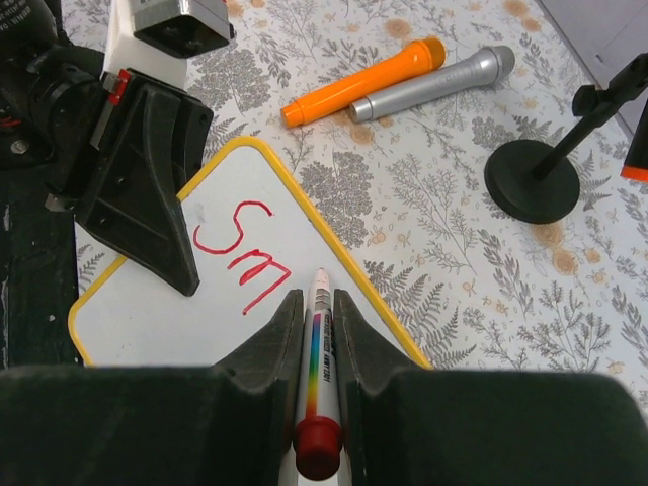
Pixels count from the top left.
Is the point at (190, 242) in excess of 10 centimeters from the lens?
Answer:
yes
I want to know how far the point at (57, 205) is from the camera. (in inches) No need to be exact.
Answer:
9 inches
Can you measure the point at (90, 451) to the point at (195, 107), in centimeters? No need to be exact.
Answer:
25 centimeters
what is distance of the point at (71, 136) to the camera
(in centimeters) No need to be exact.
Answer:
23 centimeters
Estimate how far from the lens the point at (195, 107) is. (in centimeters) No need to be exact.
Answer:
25 centimeters
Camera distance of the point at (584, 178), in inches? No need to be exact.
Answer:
20 inches
